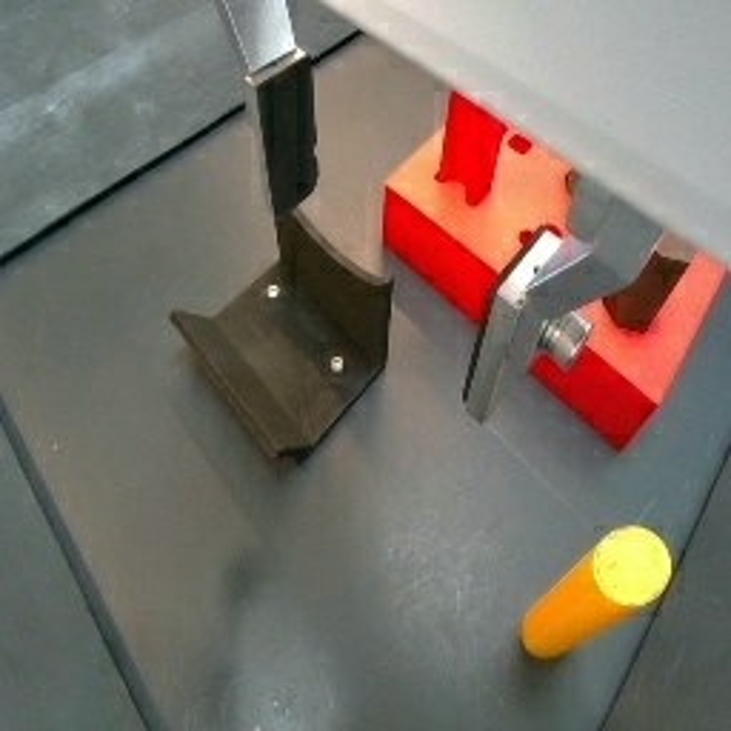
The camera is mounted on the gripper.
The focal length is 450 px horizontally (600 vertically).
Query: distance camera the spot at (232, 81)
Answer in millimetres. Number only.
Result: 479
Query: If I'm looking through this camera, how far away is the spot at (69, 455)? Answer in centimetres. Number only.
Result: 31.2
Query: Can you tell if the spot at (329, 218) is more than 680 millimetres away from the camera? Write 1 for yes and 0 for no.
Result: 0
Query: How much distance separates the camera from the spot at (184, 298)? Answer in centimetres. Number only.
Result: 37.3
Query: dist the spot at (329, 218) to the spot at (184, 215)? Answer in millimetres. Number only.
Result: 137
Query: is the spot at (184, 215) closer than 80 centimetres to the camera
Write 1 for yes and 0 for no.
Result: 1
